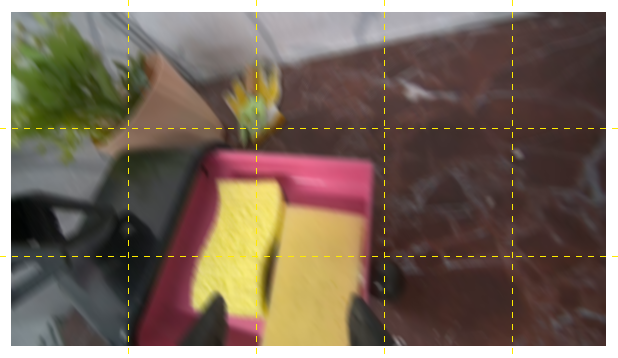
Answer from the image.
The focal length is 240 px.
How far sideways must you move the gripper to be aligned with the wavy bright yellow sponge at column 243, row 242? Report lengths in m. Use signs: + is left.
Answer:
+0.038
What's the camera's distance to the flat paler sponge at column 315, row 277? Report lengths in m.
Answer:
0.191
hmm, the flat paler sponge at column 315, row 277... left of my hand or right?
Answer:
right
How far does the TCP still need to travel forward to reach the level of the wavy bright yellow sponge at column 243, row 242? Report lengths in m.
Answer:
0.101
